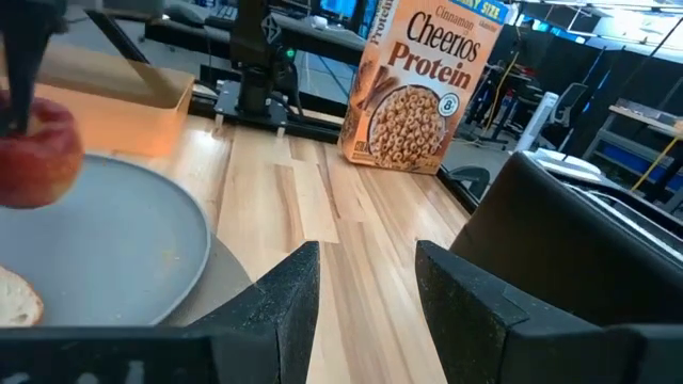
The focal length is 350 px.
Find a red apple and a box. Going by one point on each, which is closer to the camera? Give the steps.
Red apple: pixel (41, 154), depth ≈ 23.5 cm
Box: pixel (432, 36), depth ≈ 52.4 cm
Compare the depths: 23.5 < 52.4
Closer: red apple
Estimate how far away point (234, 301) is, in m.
0.068
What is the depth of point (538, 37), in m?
3.874
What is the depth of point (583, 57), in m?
4.192
